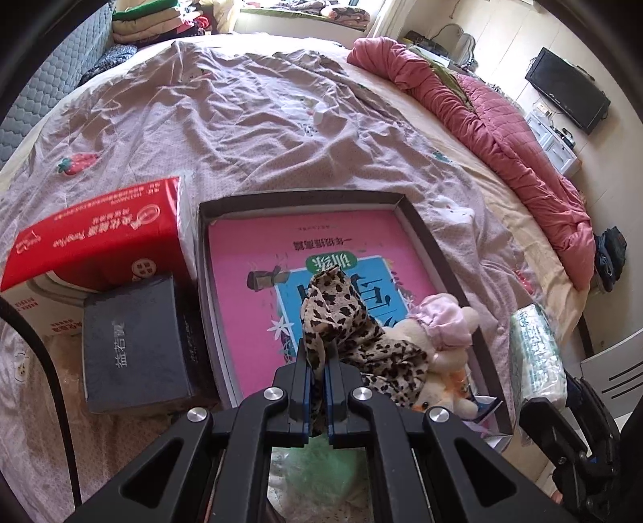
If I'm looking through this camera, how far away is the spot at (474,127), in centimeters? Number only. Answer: 53.7
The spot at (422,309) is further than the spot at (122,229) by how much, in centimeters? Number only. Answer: 7.3
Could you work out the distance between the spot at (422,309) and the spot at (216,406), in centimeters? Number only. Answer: 16.8
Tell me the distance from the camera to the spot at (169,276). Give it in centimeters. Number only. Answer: 12.6
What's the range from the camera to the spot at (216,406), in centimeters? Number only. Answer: 14.3
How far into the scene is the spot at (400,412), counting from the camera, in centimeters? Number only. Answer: 7.1
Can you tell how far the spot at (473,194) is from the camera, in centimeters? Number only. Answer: 35.5
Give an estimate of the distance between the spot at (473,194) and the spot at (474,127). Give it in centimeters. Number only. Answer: 42.0
